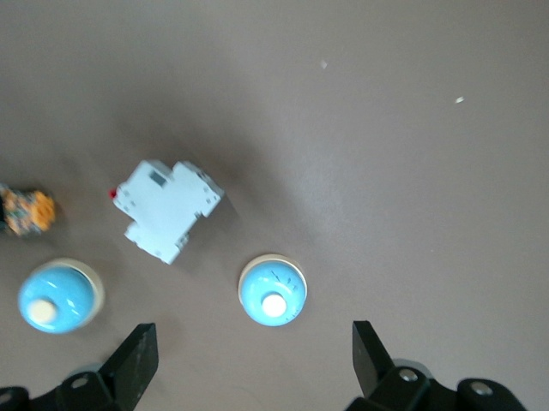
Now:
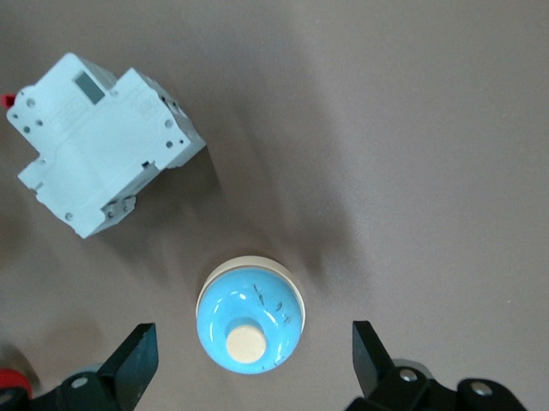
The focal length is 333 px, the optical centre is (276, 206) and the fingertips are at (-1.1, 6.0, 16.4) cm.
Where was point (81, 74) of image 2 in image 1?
[152, 172]
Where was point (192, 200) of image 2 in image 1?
[223, 227]
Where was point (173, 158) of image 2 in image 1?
[211, 208]
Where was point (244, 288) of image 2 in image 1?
[266, 274]
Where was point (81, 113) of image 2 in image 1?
[155, 194]
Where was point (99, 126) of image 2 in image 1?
[167, 199]
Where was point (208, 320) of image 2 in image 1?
[248, 297]
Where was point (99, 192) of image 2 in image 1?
[172, 235]
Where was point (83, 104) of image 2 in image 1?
[156, 189]
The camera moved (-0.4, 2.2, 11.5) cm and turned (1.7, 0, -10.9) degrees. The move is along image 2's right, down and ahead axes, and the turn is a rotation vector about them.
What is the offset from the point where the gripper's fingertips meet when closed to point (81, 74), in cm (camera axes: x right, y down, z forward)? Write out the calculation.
In image 1: (152, 172)
Lens distortion: small
Without the rotation = (152, 172) rotated by (-1.7, 0, 10.9) degrees = (160, 159)
Disparity in y = 159 - 74 = 85 px
Pixels from centre = 159 - 206 = -47 px
Depth = (focal length * move down - pixels from centre * move ahead) / disparity = (333 * 2.2 - (-47) * 11.5) / 85 = (732.6 - (-540.5)) / 85 = 1273.1 / 85 = 15.0 cm
Right of the camera = (x - centre x) * depth / focal length = (81 - 276) * 15.0 / 333 = -8.8 cm
Down from the camera = (y - centre y) * depth / focal length = (74 - 206) * 15.0 / 333 = -5.9 cm
Offset = (right, down, depth) - fingertips = (-8.8, -5.9, 15.0) - (-1.1, 6.0, 16.4) = (-7.7, -11.9, -1.4) cm
Would the fingertips close on that exact spot? no
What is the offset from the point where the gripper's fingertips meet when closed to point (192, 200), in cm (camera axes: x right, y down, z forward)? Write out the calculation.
In image 1: (223, 227)
Lens distortion: small
Without the rotation = (223, 227) rotated by (-1.7, 0, 10.9) degrees = (219, 226)
Disparity in x = 219 - 192 = 27 px
Pixels from centre = 219 - 276 = -57 px
Depth = (focal length * move right - pixels from centre * move ahead) / disparity = (333 * (-0.4) - (-57) * 11.5) / 27 = (-133.2 - (-655.5)) / 27 = 522.3 / 27 = 19.3 cm
Right of the camera = (x - centre x) * depth / focal length = (192 - 276) * 19.3 / 333 = -4.9 cm
Down from the camera = (y - centre y) * depth / focal length = (200 - 206) * 19.3 / 333 = -0.3 cm
Offset = (right, down, depth) - fingertips = (-4.9, -0.3, 19.3) - (-1.1, 6.0, 16.4) = (-3.8, -6.3, 2.9) cm
Would the fingertips close on that exact spot? no
